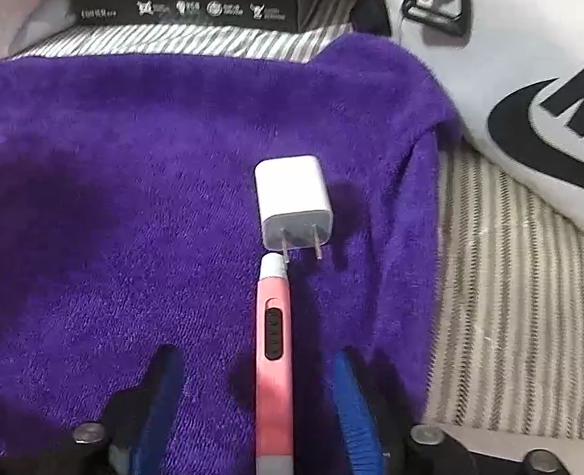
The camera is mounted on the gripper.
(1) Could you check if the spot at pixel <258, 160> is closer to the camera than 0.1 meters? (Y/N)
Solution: N.
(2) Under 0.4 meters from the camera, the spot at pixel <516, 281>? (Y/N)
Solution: Y.
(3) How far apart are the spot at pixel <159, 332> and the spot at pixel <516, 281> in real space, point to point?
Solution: Around 0.158 meters.
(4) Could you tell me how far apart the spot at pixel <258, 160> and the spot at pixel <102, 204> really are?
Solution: Around 0.081 meters.
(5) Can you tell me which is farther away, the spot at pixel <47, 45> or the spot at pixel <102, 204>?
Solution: The spot at pixel <47, 45>.
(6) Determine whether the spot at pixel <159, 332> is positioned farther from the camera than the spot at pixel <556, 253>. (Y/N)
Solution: N.
